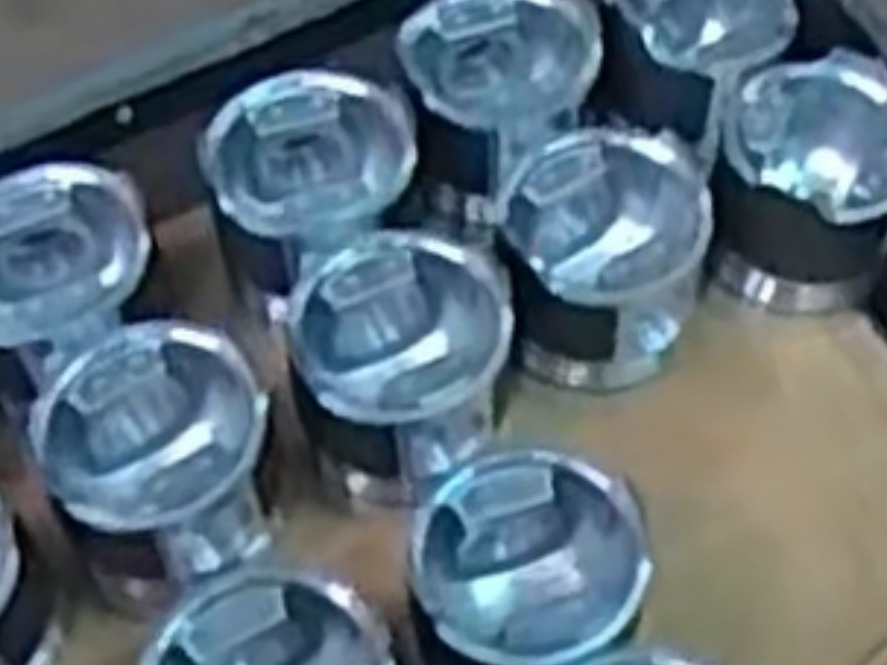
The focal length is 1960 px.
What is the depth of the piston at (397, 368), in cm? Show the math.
Endpoints: (397, 229), (397, 508)
Real span ≈ 12.6 cm
Apparent span = 508 - 229 = 279 px
Depth = focal length · real span / apparent span = 1960 · 12.6 / 279 = 88.5 cm
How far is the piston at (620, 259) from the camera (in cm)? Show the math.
Endpoints: (608, 125), (608, 394)
Real span ≈ 12.8 cm
Apparent span = 394 - 125 = 269 px
Depth = focal length · real span / apparent span = 1960 · 12.8 / 269 = 93.3 cm
